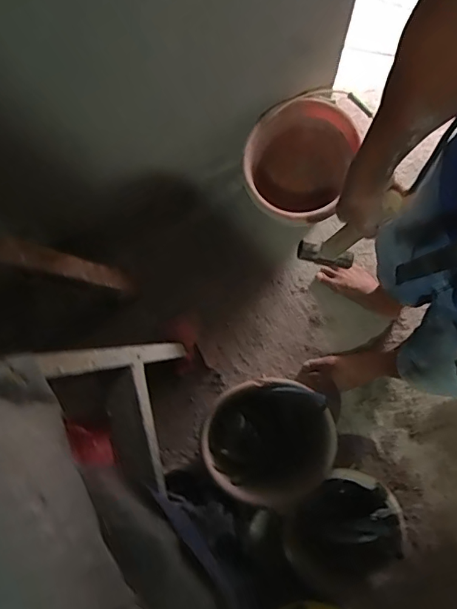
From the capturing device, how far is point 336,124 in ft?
3.69

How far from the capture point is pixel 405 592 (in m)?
1.06

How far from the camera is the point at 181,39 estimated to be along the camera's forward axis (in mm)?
859

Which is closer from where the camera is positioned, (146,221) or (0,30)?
(0,30)

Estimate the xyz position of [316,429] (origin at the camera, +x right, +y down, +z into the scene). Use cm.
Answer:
(19.4, 27.4, 100.7)

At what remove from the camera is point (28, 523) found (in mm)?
355

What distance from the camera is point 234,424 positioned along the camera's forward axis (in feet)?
3.32

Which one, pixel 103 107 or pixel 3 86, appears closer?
pixel 3 86

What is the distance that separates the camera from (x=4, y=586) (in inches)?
12.79

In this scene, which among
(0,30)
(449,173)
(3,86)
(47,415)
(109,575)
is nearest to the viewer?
(109,575)

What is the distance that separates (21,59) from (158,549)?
76.4cm

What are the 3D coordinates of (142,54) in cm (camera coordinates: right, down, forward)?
(-15.7, -46.2, 86.6)

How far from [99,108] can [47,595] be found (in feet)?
2.83

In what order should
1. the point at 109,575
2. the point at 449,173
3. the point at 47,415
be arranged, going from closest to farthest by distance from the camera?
the point at 109,575, the point at 47,415, the point at 449,173

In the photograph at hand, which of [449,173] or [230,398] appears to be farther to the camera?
[230,398]

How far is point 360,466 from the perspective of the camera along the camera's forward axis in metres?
1.14

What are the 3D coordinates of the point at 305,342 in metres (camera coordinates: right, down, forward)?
(0.203, 0.099, 1.203)

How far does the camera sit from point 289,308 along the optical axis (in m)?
1.22

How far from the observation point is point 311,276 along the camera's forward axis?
1.23 m

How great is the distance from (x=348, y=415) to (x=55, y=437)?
882 mm

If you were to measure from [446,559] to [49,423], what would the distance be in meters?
1.06

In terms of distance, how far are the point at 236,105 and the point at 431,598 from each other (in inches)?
48.41

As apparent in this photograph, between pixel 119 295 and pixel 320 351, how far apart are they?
20.95 inches
